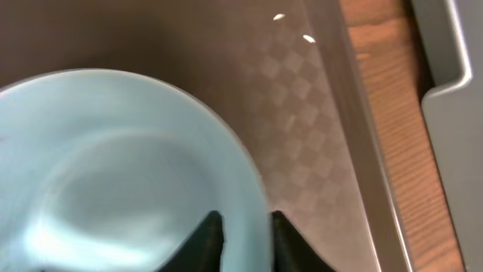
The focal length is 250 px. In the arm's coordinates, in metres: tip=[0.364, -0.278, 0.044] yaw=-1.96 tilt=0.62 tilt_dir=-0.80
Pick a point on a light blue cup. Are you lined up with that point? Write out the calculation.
Light blue cup: at (124, 159)
Where the gripper would land if lowered straight down: (225, 209)
Gap right in the image: about -0.049 m
Gap up in the image: about 0.024 m
Image right, in the arm's axes = (cos(yaw), sin(yaw)) = (cos(-1.96), sin(-1.96)) = (-0.379, -0.925)
Image up, in the arm's axes = (-sin(yaw), cos(yaw)) = (0.925, -0.379)
Move = gap right * image right + gap up * image up = -0.049 * (-0.379, -0.925) + 0.024 * (0.925, -0.379) = (0.041, 0.036) m
Goal = tip + move = (0.364, -0.278) + (0.041, 0.036) = (0.405, -0.242) m
Length of the move = sqrt(0.041^2 + 0.036^2) = 0.055 m
Lined up (within 0.02 m)? 0.055 >= 0.02, so no
